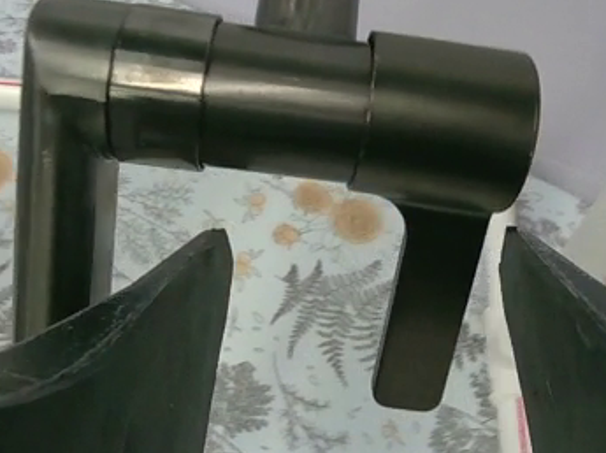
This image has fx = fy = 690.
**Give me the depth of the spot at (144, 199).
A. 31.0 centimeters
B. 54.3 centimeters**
B.

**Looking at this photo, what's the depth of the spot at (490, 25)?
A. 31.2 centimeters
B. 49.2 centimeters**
B.

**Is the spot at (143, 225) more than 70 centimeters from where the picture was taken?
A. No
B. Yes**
A.

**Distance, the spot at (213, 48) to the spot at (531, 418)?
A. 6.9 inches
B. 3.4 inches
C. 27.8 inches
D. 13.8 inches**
B.

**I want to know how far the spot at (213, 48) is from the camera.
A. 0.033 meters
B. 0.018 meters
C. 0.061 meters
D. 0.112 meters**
D.

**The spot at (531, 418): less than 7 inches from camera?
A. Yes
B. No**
A.

